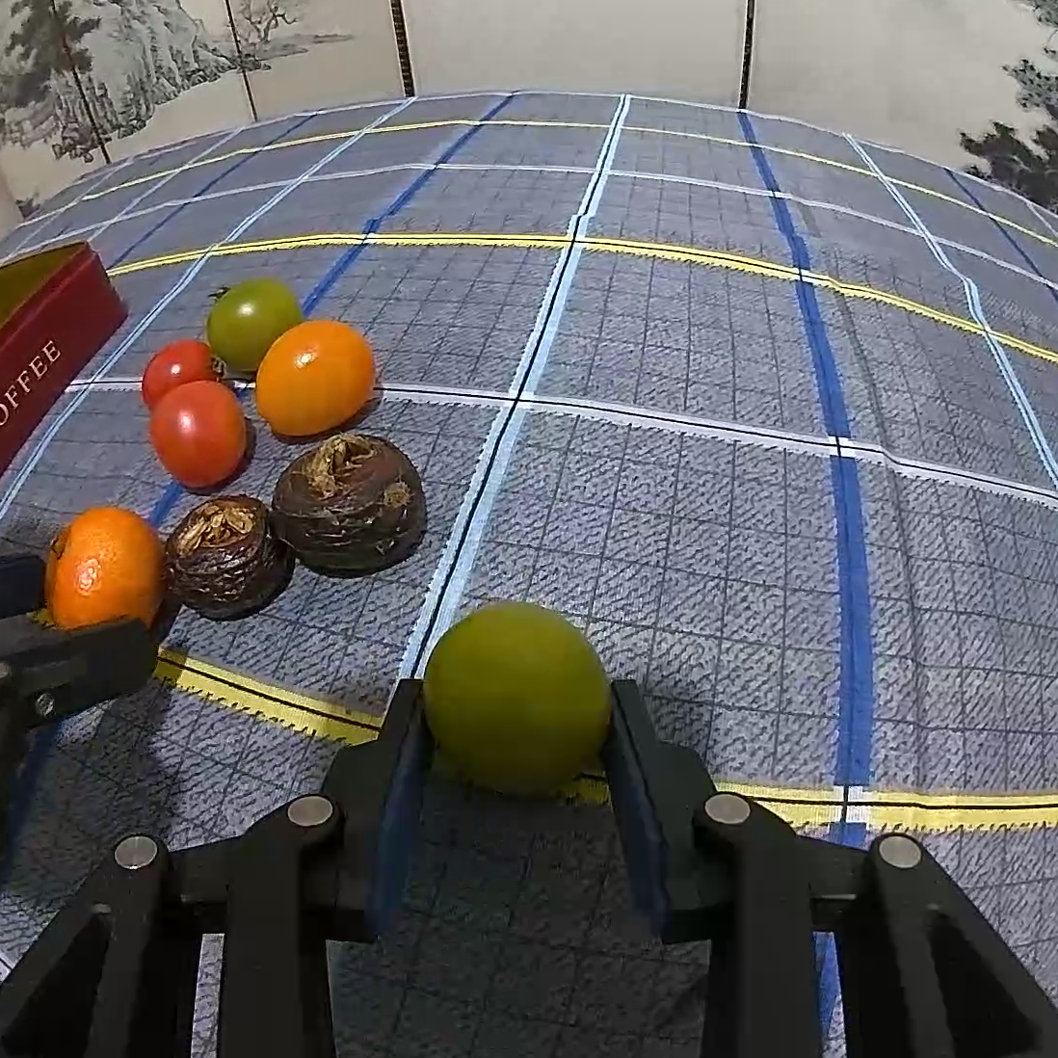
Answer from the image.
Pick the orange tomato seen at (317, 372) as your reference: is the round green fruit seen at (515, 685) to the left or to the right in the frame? right
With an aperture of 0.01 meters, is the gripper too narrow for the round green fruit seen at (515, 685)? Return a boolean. true
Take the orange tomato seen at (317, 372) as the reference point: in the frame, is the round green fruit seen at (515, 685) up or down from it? down
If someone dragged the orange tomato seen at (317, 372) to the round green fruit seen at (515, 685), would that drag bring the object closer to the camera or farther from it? closer
